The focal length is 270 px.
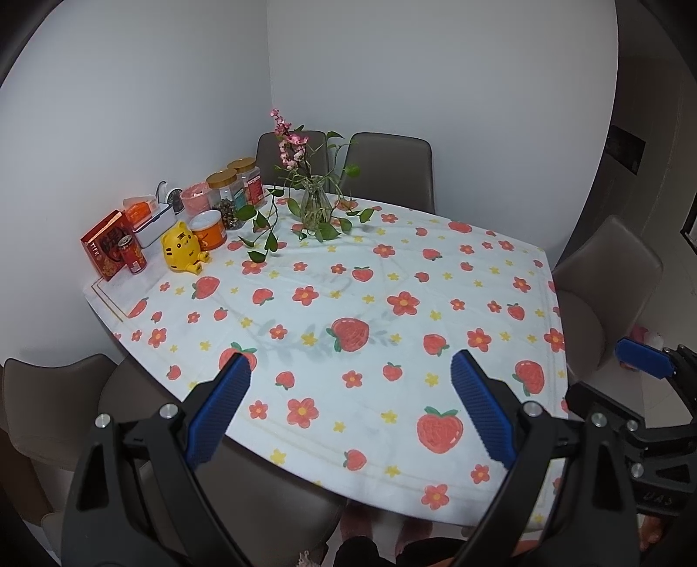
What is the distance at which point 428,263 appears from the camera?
2.123 ft

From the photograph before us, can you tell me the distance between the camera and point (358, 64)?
0.939m

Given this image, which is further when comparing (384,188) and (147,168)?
(384,188)

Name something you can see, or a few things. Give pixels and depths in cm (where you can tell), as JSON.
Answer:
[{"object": "red box", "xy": [105, 244]}, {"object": "red drink can", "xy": [133, 255], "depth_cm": 60.1}, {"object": "white strawberry-print cloth", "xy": [392, 271], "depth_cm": 62.8}, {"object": "orange tub", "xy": [209, 231], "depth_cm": 66.2}]

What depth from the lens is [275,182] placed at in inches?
50.09

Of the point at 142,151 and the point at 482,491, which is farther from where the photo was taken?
the point at 142,151

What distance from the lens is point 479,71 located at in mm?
770

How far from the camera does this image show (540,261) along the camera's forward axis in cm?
66.1

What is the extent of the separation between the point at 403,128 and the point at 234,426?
1287 millimetres

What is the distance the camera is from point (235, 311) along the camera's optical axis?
1.778 feet

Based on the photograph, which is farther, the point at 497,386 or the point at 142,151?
the point at 142,151

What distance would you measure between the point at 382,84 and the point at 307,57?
0.421 m

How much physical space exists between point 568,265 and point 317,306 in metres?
1.108

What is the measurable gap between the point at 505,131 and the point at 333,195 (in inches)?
33.10

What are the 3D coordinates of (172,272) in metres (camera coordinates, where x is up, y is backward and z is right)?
(0.028, -0.633, -0.497)

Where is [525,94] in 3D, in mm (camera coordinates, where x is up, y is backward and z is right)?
(811, -745, 759)

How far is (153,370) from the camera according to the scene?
0.423m

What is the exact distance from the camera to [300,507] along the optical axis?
0.484m
